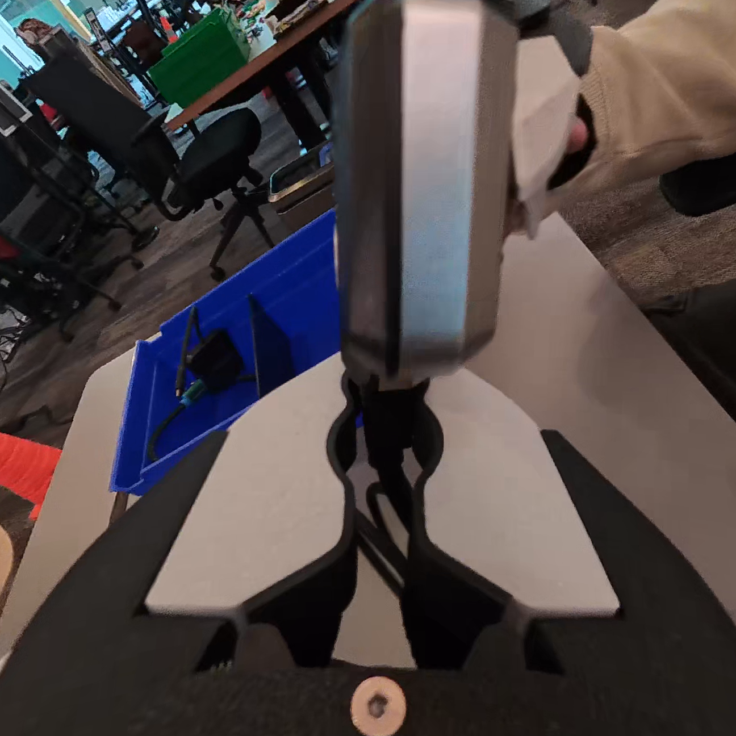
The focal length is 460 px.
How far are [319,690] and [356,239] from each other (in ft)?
0.175

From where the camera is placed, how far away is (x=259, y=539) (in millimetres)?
71

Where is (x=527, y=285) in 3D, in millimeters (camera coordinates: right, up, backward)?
(154, 78, -437)

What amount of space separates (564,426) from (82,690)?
336 mm

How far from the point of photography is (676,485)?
27.6 centimetres

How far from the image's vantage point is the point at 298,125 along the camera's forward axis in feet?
5.460

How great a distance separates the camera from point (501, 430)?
0.094 meters

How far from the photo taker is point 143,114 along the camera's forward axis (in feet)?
6.782

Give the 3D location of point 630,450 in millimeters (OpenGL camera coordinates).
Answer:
(180, -57, -303)

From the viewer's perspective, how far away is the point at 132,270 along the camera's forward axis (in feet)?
10.327

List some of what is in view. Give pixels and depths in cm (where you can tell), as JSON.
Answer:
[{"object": "silver HDMI switch", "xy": [431, 175], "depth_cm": 5.3}, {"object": "black cable", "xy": [375, 505]}, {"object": "grey table", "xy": [578, 405], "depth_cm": 34.0}, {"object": "blue bin", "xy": [289, 293], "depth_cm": 53.9}]

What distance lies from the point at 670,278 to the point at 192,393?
3.833 feet

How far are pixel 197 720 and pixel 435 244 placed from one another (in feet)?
0.193

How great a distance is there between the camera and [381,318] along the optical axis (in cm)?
6.2

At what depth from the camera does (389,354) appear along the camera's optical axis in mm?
65
